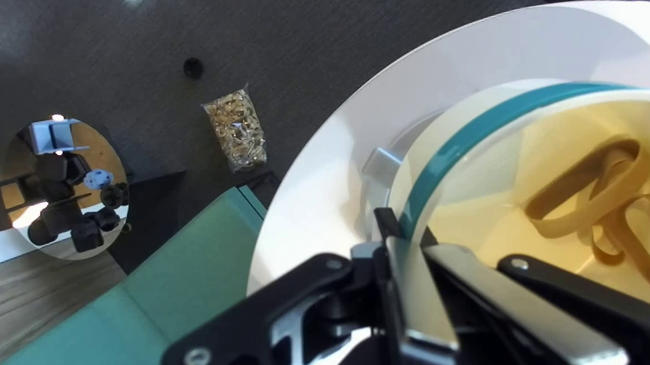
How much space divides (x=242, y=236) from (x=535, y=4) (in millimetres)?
1109

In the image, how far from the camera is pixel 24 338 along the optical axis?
48.57 inches

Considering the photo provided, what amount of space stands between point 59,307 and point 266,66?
107.9cm

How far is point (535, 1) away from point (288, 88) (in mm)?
822

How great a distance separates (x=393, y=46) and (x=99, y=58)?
111.2 centimetres

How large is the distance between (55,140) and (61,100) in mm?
516

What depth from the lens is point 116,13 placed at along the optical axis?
1535mm

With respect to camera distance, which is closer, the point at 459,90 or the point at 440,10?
the point at 459,90

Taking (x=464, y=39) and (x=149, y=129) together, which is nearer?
(x=464, y=39)

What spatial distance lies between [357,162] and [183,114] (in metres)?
1.42

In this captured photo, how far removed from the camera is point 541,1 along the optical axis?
124.5cm

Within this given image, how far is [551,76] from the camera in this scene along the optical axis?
219 mm

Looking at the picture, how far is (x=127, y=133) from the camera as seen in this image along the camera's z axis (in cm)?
160.0

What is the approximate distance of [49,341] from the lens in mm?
1047

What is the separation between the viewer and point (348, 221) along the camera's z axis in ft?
0.84

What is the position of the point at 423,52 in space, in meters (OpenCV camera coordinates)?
(0.055, -0.073, 0.230)

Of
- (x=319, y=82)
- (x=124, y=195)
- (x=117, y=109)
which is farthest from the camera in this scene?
(x=117, y=109)

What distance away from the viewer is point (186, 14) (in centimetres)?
148.2

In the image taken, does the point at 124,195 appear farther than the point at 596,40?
Yes

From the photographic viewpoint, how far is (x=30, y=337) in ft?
4.11

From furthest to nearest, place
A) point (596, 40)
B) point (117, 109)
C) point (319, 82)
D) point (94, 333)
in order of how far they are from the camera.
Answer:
point (117, 109), point (319, 82), point (94, 333), point (596, 40)

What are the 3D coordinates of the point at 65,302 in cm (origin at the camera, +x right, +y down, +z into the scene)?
(-88.9, 41.1, 141.3)

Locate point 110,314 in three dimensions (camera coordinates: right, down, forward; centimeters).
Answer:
(-60.5, 37.3, 116.5)
